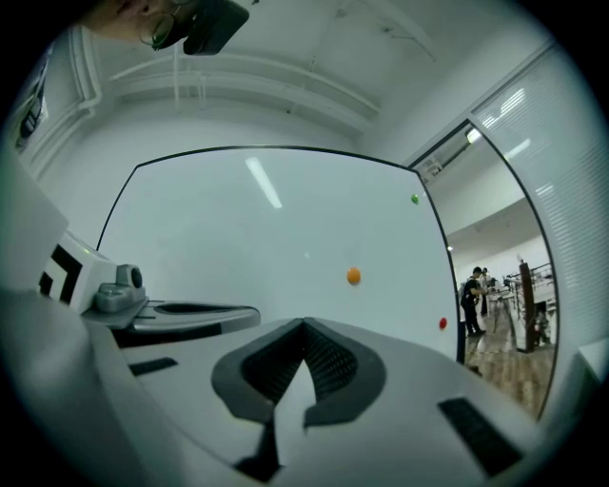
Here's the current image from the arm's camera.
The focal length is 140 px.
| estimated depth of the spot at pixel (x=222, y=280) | 0.254 meters |
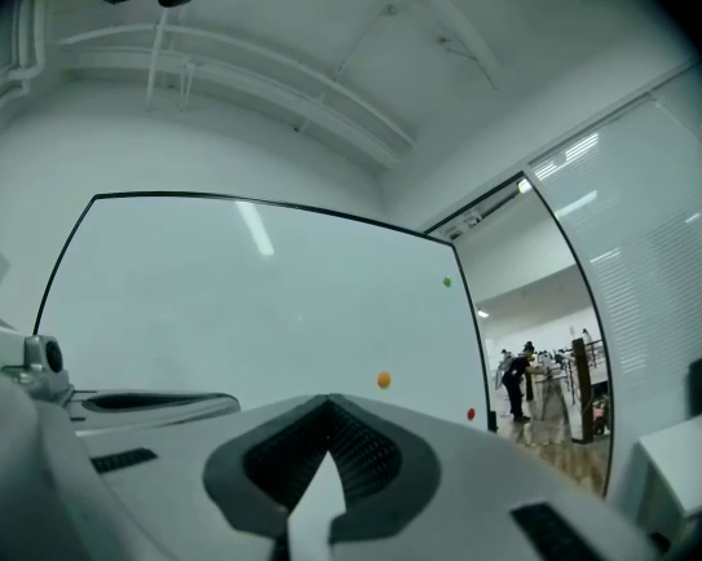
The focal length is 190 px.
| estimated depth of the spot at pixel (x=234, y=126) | 1.178 meters |
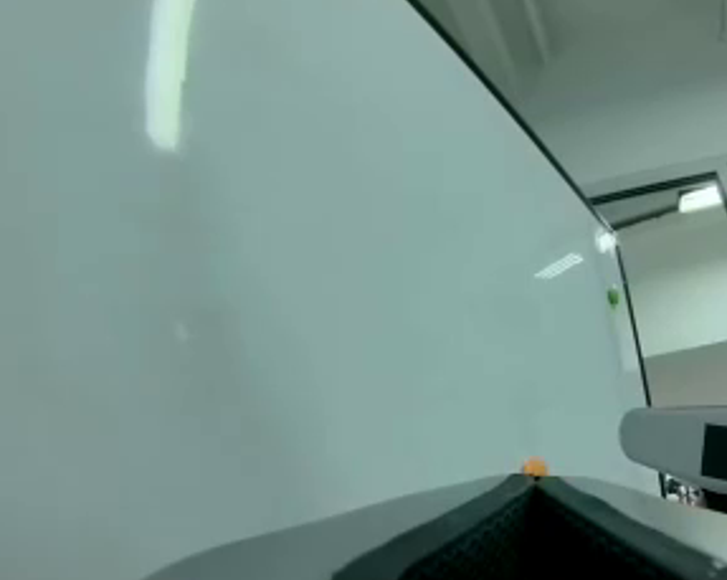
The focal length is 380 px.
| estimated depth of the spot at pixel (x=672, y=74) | 1.251 meters |
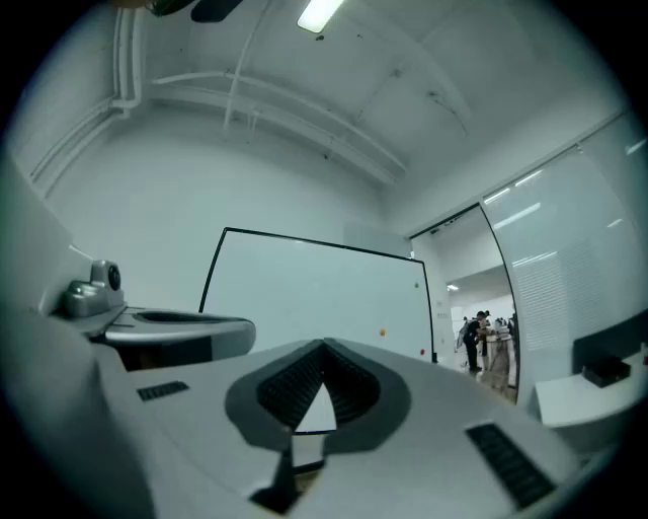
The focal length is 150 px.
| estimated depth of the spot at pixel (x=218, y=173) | 1.076 meters |
